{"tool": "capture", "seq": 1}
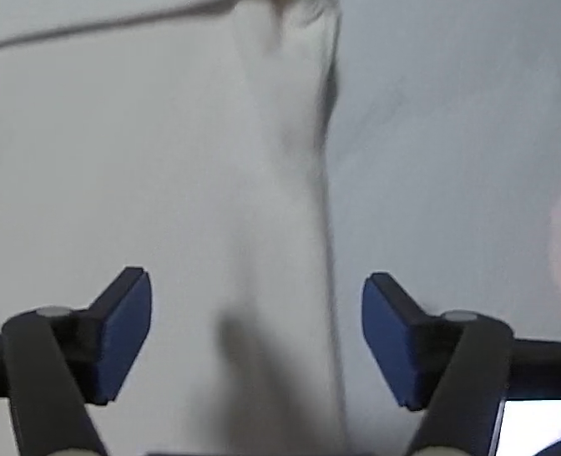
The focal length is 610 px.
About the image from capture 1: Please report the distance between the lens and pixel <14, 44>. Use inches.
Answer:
10.5 inches
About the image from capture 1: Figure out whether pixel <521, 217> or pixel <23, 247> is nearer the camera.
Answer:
Pixel <521, 217>
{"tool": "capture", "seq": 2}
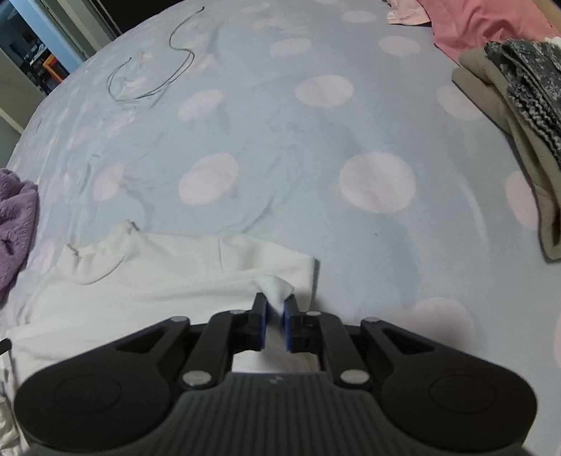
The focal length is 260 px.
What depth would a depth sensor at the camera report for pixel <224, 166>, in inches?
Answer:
11.6 inches
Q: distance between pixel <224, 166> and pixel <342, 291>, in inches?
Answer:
7.3 inches
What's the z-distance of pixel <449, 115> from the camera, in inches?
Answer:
10.1 inches
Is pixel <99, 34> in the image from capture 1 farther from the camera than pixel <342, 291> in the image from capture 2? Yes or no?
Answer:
Yes
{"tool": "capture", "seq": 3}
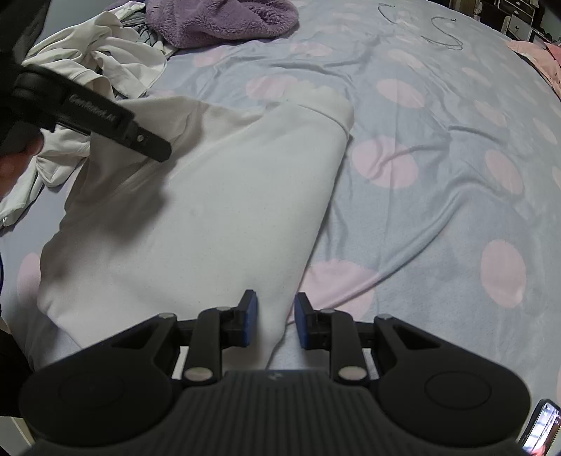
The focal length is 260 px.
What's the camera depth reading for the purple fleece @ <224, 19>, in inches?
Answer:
13.9 inches
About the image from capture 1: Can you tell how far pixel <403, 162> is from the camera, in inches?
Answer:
8.9 inches
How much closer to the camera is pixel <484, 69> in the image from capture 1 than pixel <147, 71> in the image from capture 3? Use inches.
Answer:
5.1 inches
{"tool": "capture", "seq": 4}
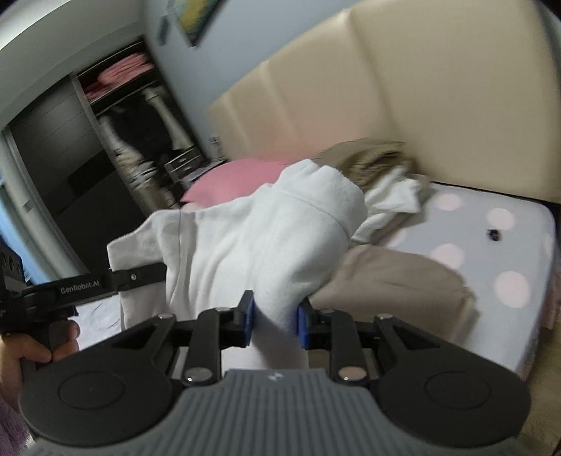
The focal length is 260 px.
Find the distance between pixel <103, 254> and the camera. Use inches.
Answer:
88.1 inches
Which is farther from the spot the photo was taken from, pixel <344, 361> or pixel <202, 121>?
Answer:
Pixel <202, 121>
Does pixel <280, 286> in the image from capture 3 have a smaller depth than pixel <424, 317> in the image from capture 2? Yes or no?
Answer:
Yes
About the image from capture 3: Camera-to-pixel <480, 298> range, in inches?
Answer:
7.1 inches
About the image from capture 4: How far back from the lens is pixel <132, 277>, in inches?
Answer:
7.6 inches
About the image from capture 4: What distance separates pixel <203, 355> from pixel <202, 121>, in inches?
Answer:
94.1 inches
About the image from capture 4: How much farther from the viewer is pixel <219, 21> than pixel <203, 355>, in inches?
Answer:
37.6 inches
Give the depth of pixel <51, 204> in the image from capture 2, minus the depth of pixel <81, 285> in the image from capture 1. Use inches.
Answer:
5.5 inches
